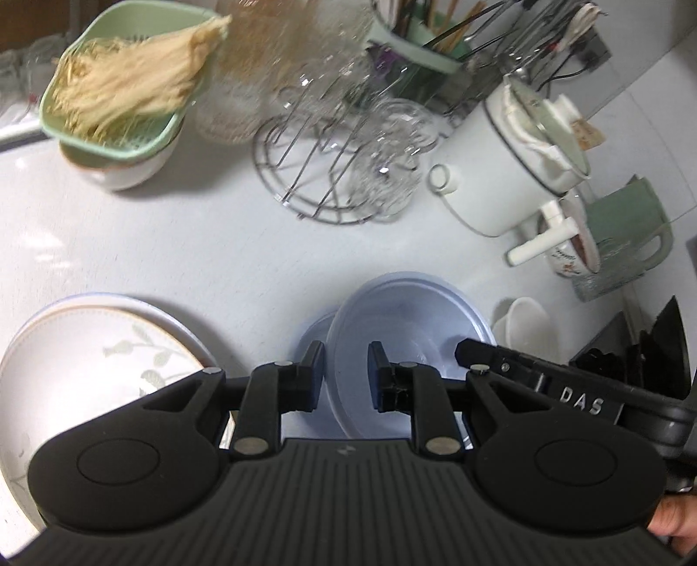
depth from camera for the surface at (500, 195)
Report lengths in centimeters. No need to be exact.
37 cm
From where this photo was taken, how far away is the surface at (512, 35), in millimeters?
377 mm
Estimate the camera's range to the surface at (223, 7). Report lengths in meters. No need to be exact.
0.23 m
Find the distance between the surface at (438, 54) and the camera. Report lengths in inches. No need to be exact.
14 in
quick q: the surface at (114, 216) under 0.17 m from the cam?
No
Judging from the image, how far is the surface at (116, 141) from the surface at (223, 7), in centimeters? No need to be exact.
19 cm
